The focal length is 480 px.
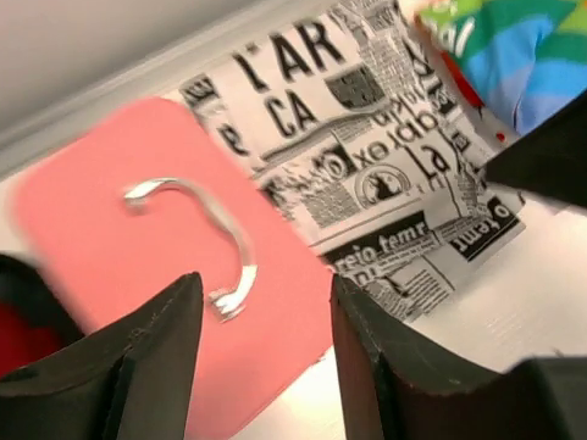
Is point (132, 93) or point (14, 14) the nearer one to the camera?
point (14, 14)

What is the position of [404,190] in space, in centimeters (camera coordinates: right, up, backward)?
(9.5, 2.5, -41.1)

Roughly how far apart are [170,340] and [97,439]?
0.041 metres

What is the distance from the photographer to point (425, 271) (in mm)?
406

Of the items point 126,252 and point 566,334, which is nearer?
point 126,252

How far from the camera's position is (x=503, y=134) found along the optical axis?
46.2 cm

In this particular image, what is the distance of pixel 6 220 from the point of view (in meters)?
0.403

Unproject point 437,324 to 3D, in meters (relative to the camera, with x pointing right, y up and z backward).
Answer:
(0.124, -0.090, -0.412)

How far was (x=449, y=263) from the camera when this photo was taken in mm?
410

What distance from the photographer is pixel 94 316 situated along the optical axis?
256 millimetres

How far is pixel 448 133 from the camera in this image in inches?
17.50

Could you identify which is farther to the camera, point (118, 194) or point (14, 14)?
point (14, 14)

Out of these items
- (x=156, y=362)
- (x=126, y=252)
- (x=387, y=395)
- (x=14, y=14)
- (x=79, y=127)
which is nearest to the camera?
(x=387, y=395)

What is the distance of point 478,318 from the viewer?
1.367 feet

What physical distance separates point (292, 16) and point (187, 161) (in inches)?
10.55

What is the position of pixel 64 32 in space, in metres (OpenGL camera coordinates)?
(-0.201, 0.165, -0.415)

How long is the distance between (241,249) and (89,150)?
0.359ft

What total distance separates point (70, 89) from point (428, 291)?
15.03 inches

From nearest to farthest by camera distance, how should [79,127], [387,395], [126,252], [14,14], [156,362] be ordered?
[387,395] < [156,362] < [126,252] < [14,14] < [79,127]

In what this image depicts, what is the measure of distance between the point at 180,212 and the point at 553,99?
0.358 m

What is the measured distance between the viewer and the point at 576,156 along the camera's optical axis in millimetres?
235

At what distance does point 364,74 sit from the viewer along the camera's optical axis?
44.1cm

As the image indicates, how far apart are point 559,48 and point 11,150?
1.687 ft
